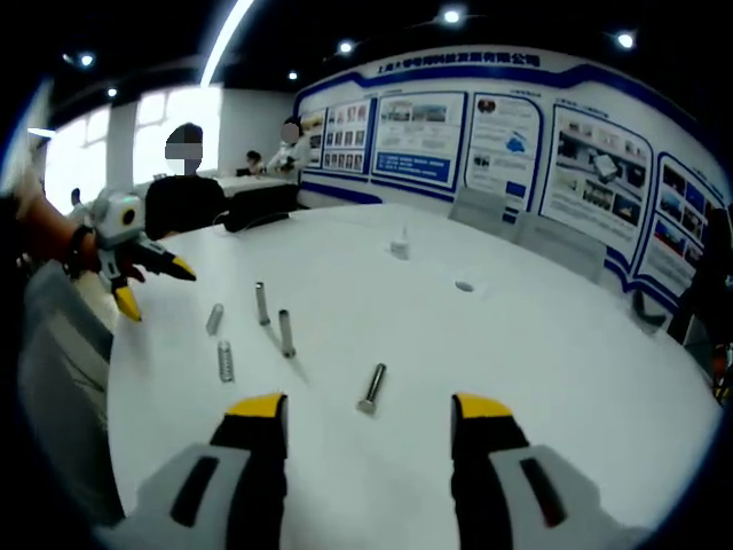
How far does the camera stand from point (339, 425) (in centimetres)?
18.5

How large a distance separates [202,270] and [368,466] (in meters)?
0.45

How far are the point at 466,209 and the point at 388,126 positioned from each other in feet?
4.88

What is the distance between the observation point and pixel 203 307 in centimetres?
30.0

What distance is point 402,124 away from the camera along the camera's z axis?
7.486 ft

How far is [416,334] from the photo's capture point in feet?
1.02

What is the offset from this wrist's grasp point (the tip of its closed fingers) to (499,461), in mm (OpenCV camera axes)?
(35, -9, -76)

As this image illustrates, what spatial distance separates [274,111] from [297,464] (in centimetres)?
535.1

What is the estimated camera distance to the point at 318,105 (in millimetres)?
3246

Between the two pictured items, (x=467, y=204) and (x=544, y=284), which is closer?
(x=544, y=284)

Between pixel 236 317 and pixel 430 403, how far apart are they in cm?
26.8

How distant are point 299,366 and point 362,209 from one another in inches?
34.15

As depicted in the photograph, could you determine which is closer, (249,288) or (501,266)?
(249,288)

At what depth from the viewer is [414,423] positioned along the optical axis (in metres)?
0.19

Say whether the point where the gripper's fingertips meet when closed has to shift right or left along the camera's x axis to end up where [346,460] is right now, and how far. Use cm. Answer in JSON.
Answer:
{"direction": "left", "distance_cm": 2.3}

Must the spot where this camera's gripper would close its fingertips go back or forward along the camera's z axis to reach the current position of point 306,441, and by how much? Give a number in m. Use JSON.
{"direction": "forward", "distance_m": 0.041}

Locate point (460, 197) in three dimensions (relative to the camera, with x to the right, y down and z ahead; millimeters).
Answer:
(785, -748, 1890)

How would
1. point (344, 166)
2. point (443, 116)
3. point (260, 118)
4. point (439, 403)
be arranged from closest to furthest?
point (439, 403)
point (443, 116)
point (344, 166)
point (260, 118)

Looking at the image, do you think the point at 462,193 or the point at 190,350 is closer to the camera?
the point at 190,350

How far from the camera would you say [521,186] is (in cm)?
161.9

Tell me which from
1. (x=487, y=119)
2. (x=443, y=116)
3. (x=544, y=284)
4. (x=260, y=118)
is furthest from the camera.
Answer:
(x=260, y=118)

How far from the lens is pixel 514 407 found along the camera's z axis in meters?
0.21

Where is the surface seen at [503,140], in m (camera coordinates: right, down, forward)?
(1.153, -1.246, 1.582)

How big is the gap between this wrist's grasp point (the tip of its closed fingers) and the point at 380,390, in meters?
0.11

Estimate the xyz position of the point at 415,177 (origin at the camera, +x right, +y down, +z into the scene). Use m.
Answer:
(0.489, -1.169, 2.421)

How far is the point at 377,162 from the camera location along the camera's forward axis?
2.74m

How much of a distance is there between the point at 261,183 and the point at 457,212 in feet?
5.82
